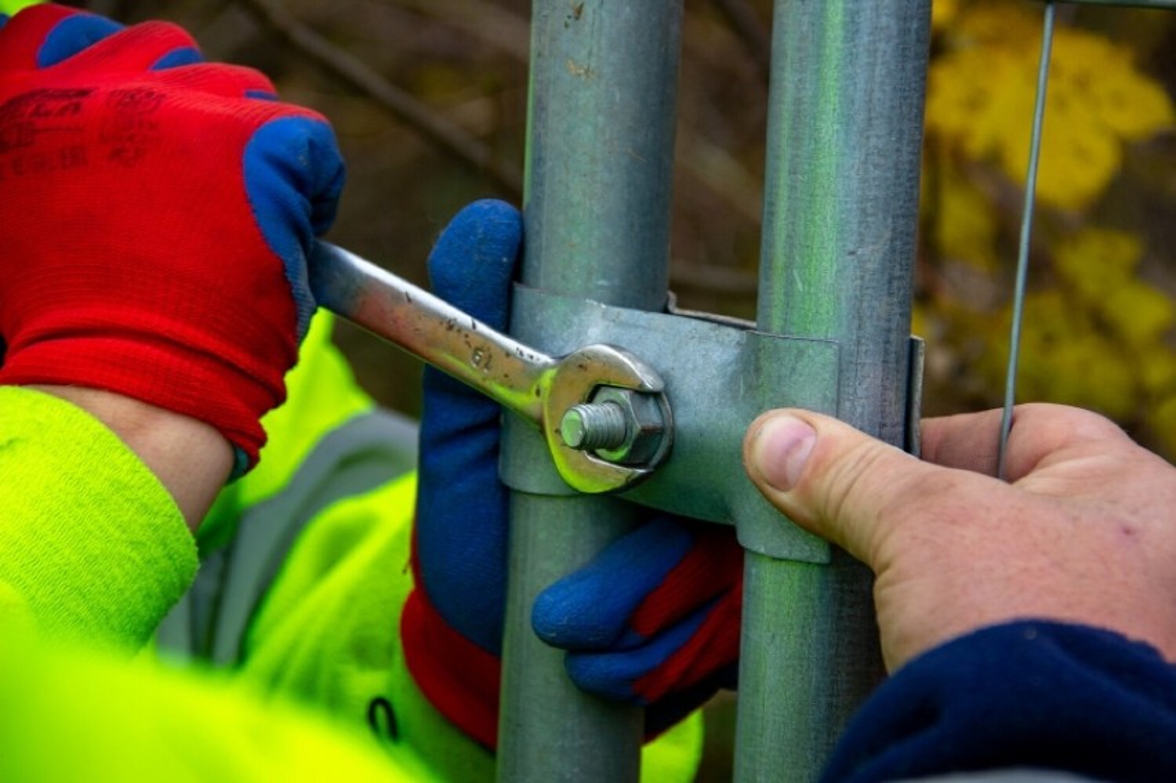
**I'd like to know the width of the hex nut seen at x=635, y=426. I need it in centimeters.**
2.0 centimeters

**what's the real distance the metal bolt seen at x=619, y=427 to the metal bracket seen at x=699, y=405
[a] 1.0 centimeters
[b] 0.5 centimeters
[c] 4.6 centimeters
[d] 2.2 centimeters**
d

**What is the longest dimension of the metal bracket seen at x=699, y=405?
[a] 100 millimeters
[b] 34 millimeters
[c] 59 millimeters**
a

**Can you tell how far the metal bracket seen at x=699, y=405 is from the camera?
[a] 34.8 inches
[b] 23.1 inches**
b

